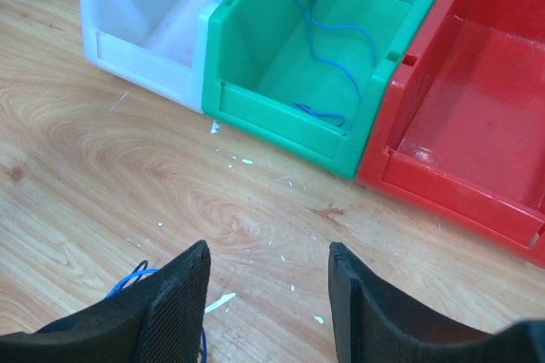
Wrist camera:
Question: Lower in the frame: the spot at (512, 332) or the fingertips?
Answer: In the frame, the spot at (512, 332) appears lower than the fingertips.

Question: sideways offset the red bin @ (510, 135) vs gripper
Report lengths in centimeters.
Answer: My estimate is 16.0 centimeters right.

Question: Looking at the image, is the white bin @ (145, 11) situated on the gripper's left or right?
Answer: Left, as far as I can tell.

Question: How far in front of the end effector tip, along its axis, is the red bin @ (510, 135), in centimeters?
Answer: 13.4 centimeters forward.

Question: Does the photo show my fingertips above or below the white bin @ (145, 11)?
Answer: In the photo, the fingertips are below the white bin @ (145, 11).

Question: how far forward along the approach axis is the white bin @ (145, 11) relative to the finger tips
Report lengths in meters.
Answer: Roughly 0.269 meters.

